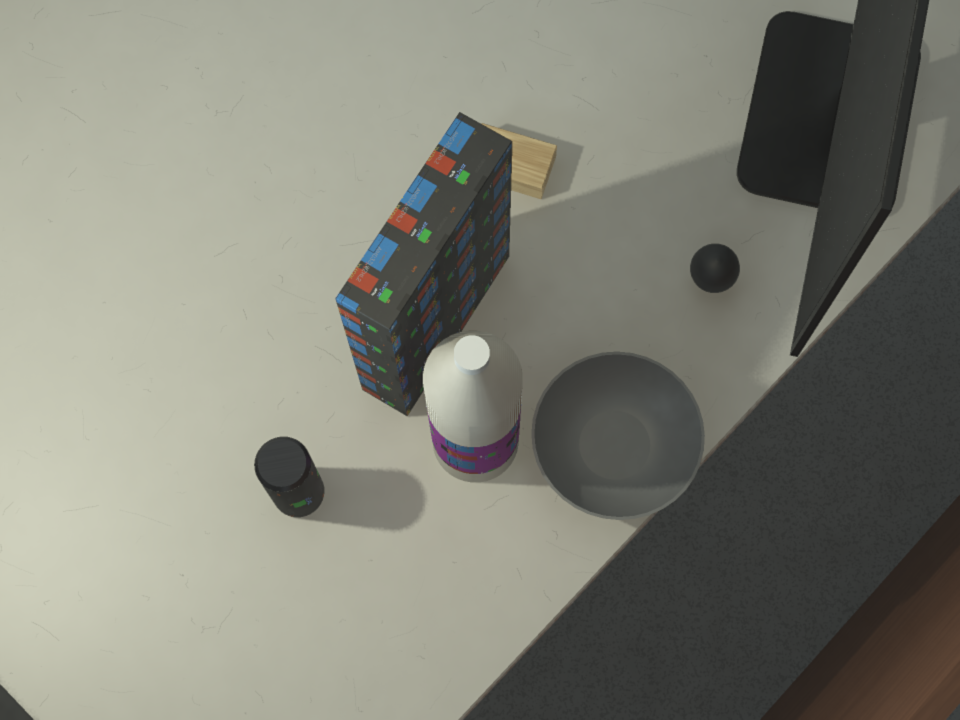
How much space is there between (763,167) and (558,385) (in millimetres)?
335

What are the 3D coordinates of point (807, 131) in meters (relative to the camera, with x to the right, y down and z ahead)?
(0.351, -0.245, 1.714)

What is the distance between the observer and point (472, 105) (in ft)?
5.699

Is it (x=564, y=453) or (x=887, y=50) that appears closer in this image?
(x=887, y=50)

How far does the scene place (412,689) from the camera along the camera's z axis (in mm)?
1561

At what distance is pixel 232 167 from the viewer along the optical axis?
5.638ft

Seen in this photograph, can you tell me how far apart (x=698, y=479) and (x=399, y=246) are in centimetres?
112.4

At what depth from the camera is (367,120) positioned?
1.733m

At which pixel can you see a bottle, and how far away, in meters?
(474,404), 1.376 meters

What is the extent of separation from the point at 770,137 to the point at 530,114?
0.259 m

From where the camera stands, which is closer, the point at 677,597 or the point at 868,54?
the point at 868,54

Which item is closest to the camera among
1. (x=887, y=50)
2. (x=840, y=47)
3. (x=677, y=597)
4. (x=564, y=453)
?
(x=887, y=50)

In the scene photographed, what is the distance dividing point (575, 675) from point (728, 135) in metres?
0.920

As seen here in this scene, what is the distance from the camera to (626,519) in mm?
1558

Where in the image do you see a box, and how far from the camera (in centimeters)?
(430,262), 137.2 centimeters

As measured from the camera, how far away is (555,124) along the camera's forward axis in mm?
1730

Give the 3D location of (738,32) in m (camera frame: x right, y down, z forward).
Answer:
(0.284, -0.360, 1.759)

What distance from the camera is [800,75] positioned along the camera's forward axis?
1.733m

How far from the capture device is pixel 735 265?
5.370 ft
